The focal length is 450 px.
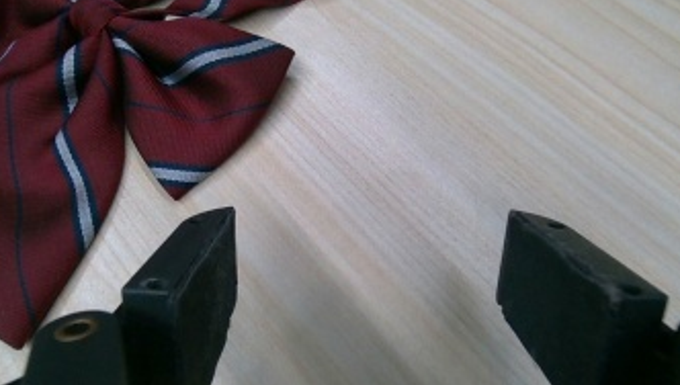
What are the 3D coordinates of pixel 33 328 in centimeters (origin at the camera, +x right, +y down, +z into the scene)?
(-8.6, 3.8, 12.0)

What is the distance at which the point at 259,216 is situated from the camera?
0.132 meters

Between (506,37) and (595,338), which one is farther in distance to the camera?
(506,37)

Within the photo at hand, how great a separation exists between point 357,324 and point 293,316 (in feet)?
0.058

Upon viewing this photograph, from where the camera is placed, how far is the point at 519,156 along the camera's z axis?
0.137 meters

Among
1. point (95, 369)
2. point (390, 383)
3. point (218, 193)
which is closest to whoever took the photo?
point (95, 369)

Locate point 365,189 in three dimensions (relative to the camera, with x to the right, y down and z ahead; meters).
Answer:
(0.008, -0.001, 0.135)

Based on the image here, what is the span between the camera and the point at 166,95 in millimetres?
143

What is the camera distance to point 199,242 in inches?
3.11

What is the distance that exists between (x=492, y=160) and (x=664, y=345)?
0.258 feet

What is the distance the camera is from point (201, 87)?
0.140 m

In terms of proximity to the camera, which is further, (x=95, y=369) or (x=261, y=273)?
(x=261, y=273)

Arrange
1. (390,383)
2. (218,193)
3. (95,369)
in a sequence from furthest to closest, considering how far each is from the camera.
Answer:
(218,193), (390,383), (95,369)

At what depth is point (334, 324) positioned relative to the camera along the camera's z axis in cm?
12.1

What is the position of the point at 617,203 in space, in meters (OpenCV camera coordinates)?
(0.081, 0.003, 0.131)

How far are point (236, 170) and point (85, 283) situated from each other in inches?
2.17

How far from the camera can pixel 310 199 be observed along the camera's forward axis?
0.134 meters

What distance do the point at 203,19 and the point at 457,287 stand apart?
0.114 m

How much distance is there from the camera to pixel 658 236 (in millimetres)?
128

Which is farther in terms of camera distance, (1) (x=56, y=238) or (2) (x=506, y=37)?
(2) (x=506, y=37)

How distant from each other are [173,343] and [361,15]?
0.429ft

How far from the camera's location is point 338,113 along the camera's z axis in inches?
5.69
